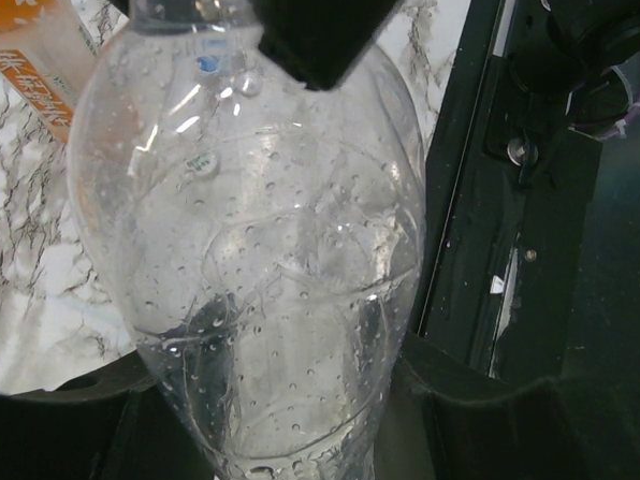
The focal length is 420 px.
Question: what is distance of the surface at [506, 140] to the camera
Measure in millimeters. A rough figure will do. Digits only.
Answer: 401

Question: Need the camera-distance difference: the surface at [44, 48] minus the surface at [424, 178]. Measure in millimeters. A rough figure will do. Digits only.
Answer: -154

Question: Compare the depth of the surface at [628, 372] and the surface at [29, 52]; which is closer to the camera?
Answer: surface at [29, 52]

